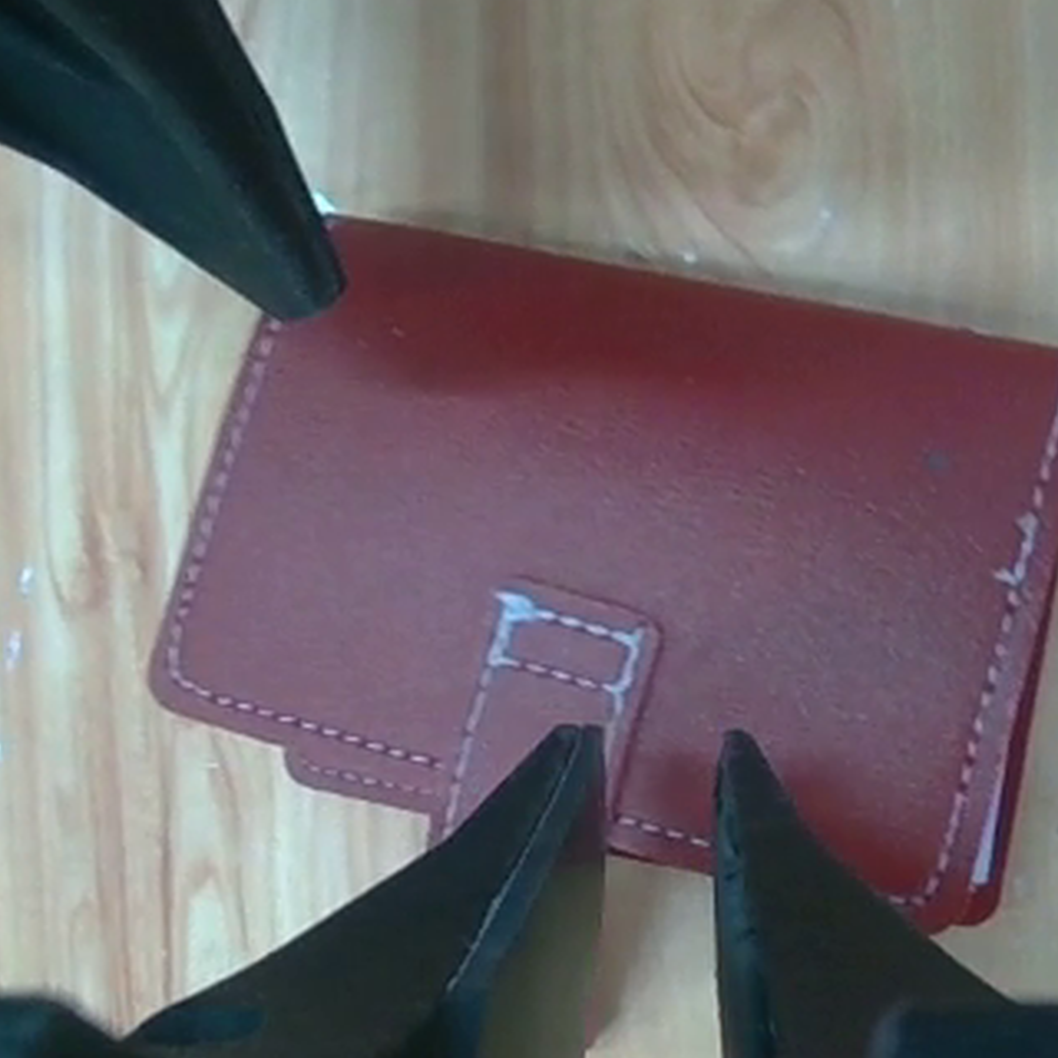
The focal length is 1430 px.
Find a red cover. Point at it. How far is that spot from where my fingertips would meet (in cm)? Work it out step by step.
Where the fingertips would meet: pixel (648, 761), depth ≈ 14.9 cm
Red cover: pixel (652, 507), depth ≈ 17.1 cm
Ahead = object depth - fingertip depth = 17.1 - 14.9 = 2.2 cm
Right of the fingertips ≈ 0.0 cm
Down from the fingertips ≈ -2.7 cm
Straight-line distance = √(ahead² + right² + down²) = √(2.2² + 0.0² + (-2.7)²) = 3.5 cm
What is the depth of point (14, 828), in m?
0.22
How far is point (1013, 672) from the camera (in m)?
0.16
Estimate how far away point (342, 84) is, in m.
0.21
